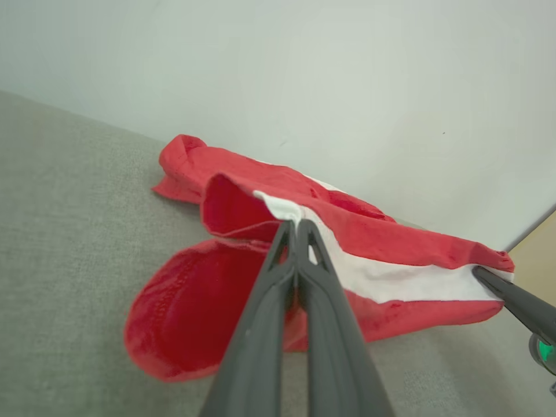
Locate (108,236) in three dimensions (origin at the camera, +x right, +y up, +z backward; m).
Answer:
(-0.102, -0.017, -0.170)

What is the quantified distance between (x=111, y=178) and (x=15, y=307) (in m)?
0.116

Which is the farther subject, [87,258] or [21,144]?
[21,144]

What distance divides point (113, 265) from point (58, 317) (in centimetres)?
3.7

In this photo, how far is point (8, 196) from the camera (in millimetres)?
157

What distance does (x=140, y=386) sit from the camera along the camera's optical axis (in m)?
0.122

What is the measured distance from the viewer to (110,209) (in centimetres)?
18.7

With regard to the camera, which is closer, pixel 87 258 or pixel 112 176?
pixel 87 258

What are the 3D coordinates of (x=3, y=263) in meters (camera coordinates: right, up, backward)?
(-0.127, -0.026, -0.129)

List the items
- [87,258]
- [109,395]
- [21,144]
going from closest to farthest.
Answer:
[109,395] < [87,258] < [21,144]

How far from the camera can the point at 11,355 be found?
0.107 metres

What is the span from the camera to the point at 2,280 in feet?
0.405

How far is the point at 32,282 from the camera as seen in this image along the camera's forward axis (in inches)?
5.10

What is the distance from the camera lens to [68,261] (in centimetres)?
14.6

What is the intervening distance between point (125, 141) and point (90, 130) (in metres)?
0.030

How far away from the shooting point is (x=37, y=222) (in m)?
0.153

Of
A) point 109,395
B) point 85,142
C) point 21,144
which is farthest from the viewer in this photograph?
point 85,142

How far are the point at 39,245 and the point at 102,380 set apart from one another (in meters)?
0.077

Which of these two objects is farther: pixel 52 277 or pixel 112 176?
pixel 112 176

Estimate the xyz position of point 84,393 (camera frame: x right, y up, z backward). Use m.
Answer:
(-0.076, -0.073, -0.110)

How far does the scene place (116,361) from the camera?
12.4 cm

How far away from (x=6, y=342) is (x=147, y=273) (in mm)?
65

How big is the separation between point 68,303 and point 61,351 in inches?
0.89
